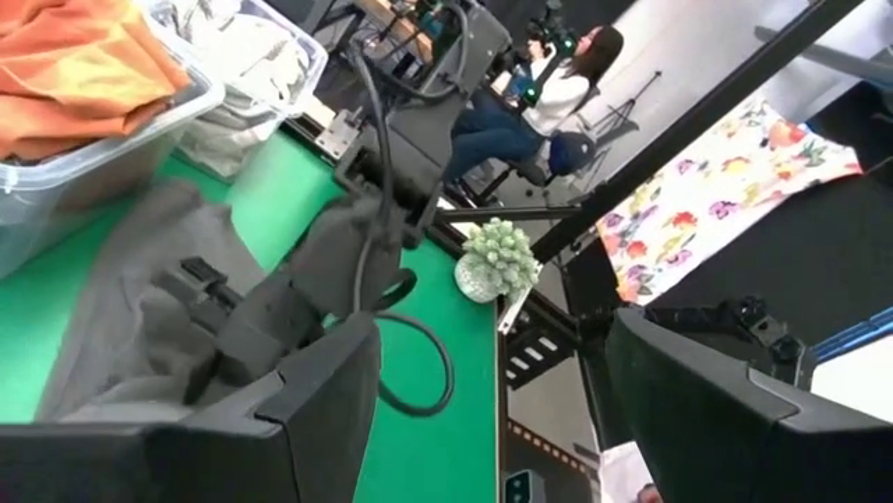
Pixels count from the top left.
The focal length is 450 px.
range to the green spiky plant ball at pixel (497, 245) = 86 cm.
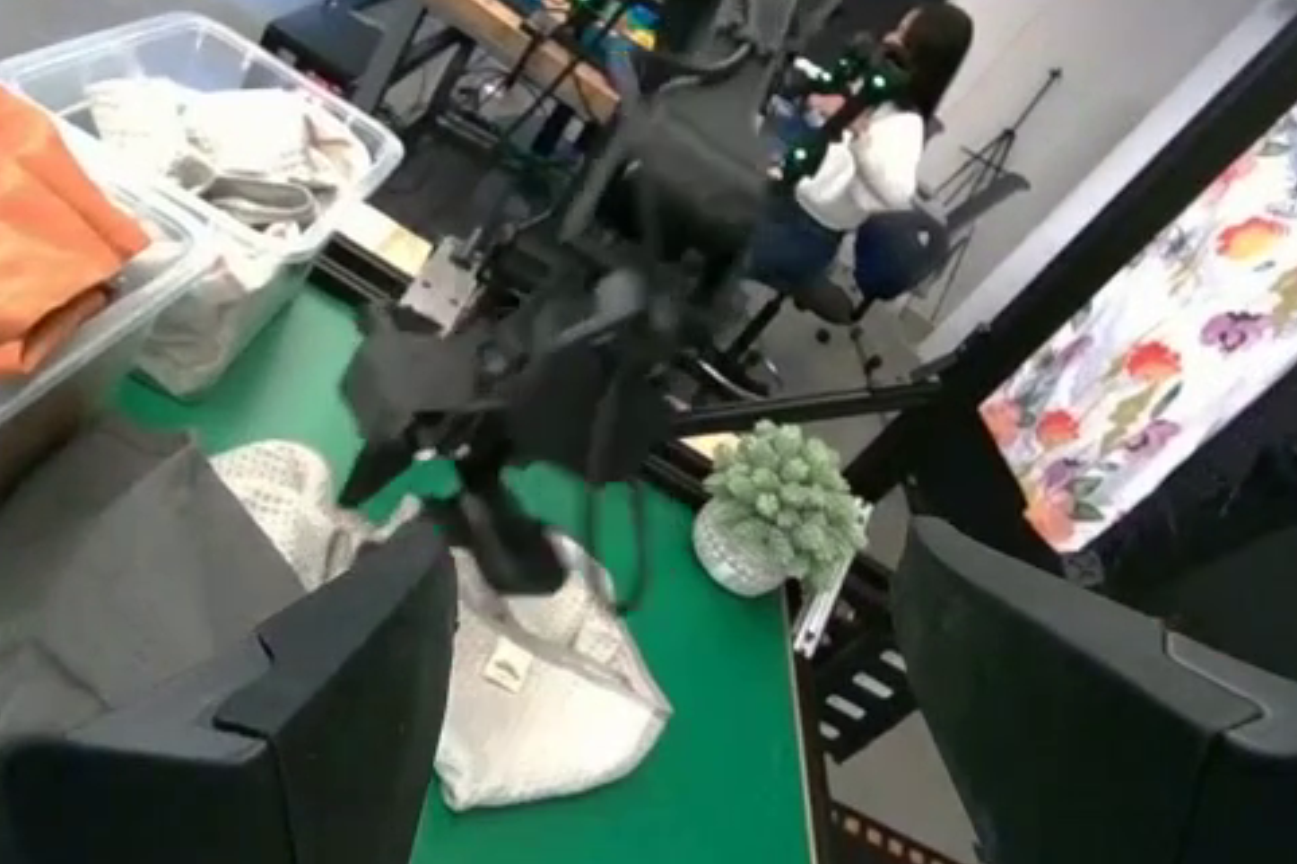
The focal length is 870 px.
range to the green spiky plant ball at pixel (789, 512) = 83 cm.
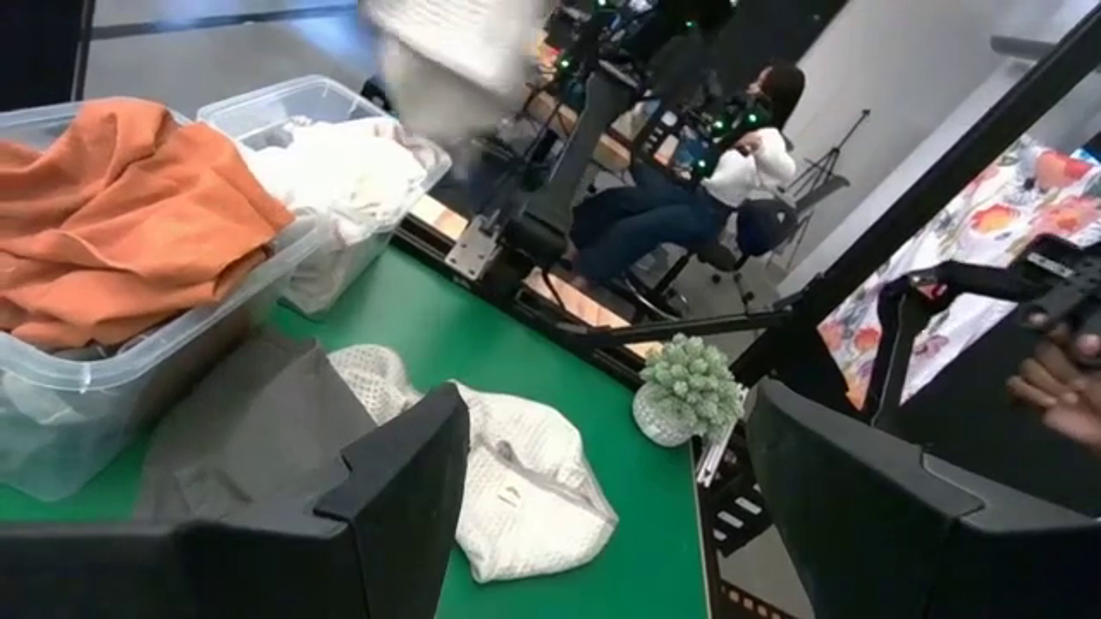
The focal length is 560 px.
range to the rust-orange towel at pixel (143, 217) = 36 cm.
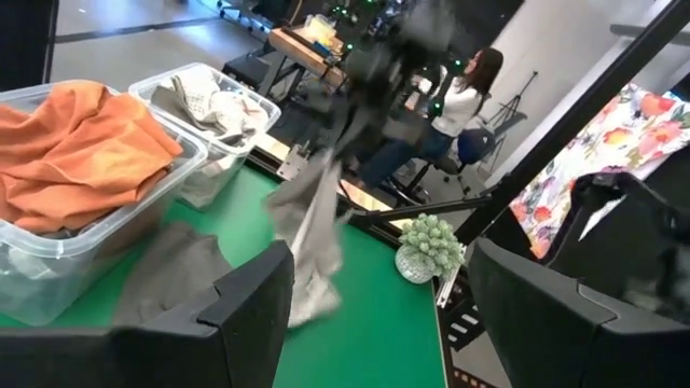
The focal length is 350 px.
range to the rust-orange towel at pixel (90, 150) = 37 cm.
